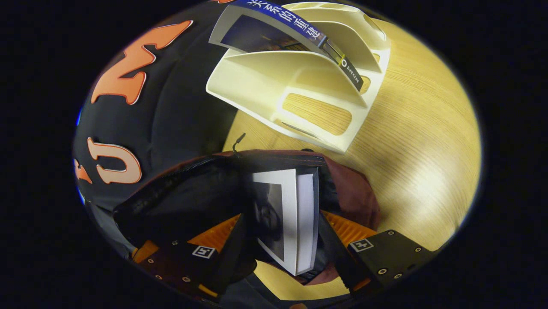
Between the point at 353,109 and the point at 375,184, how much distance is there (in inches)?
5.22

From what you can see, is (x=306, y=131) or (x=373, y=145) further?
(x=306, y=131)

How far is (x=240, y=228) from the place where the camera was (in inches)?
4.62

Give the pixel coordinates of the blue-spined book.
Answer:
(295,32)

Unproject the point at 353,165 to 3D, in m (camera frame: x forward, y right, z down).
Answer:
(0.178, 0.115, 0.013)

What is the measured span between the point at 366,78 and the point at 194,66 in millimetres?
437

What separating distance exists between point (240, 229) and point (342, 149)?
18.1 cm

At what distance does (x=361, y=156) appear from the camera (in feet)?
0.558

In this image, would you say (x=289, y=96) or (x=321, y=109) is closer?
(x=321, y=109)

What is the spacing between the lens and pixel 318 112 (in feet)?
0.748

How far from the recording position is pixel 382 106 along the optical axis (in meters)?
0.142

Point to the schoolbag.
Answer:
[351, 193]

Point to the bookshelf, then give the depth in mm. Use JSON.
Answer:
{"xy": [265, 86], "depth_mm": 267}

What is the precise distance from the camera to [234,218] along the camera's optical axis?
132mm

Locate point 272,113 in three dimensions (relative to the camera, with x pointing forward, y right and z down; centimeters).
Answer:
(30.4, -0.6, -11.8)

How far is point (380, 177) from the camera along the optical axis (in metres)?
0.145

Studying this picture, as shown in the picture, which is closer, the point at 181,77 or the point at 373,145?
the point at 373,145

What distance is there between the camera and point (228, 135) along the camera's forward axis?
0.512m

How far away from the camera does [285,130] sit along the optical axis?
10.5cm
